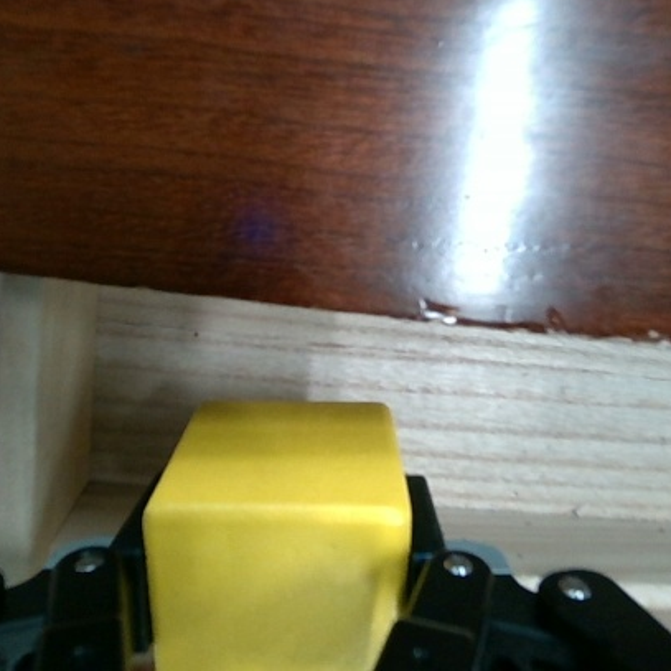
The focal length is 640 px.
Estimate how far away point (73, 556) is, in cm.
11.7
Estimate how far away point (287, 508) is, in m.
0.118
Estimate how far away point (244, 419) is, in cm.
15.2
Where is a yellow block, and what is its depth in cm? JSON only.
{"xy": [276, 521], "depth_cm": 11.7}
